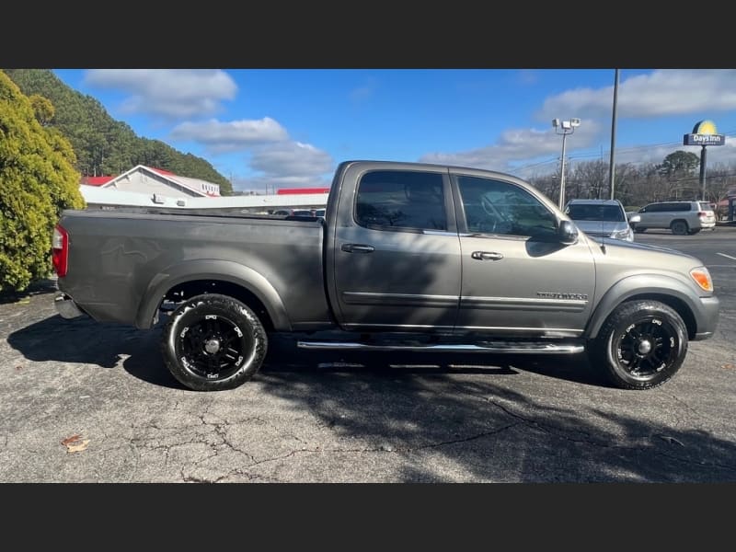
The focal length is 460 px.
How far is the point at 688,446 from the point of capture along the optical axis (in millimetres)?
3232

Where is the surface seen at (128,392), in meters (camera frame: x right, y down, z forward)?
(-2.06, 1.00, 3.99)

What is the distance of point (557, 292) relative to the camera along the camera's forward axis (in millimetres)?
4074

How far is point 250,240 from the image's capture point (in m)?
3.90

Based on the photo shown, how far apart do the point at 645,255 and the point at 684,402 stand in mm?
1310

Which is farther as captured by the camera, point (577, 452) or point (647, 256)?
point (647, 256)

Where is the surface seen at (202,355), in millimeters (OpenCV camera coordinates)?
(-1436, 692, 4035)

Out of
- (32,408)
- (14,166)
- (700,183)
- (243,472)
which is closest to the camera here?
(243,472)

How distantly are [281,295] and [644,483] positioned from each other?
2.89 m

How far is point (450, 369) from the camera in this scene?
4.65 meters

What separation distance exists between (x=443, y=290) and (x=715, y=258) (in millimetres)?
14818

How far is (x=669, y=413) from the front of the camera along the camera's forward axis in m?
3.77

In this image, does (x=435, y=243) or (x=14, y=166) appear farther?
(x=14, y=166)

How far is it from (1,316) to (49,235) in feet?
4.24

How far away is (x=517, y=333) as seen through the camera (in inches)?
165

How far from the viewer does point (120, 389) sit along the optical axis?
4.05 meters

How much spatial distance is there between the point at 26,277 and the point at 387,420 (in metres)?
6.06

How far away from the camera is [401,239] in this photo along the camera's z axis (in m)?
3.98

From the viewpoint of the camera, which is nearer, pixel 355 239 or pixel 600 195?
pixel 355 239

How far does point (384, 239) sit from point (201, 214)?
1819 millimetres

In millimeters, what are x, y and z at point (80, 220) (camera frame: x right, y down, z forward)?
(-2402, -465, 3877)

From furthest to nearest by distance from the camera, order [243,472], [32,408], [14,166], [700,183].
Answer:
1. [700,183]
2. [14,166]
3. [32,408]
4. [243,472]

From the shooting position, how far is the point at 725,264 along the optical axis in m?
13.0
